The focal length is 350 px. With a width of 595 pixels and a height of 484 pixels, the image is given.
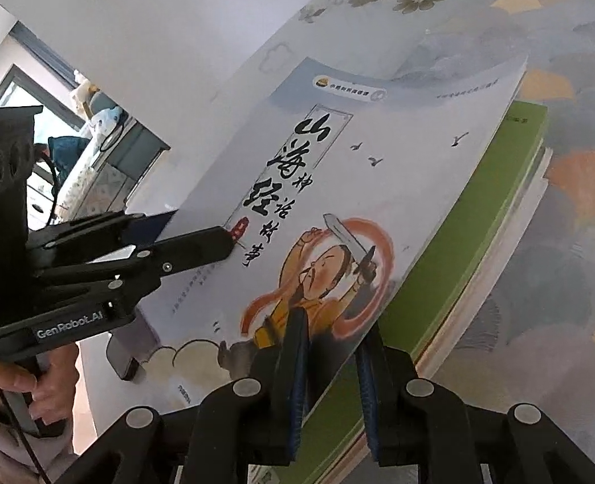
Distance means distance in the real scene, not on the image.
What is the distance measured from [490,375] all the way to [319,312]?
80 mm

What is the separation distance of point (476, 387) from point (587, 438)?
0.06 metres

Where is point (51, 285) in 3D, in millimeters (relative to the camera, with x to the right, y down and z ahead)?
(-136, 24, 157)

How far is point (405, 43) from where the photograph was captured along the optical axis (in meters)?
0.29

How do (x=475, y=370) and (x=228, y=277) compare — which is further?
(x=228, y=277)

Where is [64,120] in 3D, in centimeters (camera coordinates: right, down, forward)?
(-264.8, -131.4, 312.9)

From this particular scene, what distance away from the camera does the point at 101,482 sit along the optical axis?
0.05m

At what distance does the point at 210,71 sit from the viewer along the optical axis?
1252mm

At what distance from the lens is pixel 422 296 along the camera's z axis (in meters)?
0.12

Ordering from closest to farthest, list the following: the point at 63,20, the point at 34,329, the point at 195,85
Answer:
the point at 34,329 < the point at 63,20 < the point at 195,85

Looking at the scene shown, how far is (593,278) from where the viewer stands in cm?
11.3

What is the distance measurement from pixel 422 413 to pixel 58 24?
4.771 feet

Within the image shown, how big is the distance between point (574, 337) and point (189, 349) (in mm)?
180

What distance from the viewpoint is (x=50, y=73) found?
2.83 m

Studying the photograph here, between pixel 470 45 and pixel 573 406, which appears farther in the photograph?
pixel 470 45

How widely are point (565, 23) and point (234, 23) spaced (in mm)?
1317

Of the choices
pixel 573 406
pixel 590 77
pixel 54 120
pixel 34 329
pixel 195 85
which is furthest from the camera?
pixel 54 120

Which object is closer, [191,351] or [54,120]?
[191,351]

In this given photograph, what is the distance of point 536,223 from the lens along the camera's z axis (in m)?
0.14

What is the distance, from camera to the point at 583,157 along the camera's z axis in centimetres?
13.7

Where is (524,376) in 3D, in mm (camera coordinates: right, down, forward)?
(93, 58, 117)

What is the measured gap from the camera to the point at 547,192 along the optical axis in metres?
0.14

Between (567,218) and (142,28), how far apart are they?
139.2 centimetres
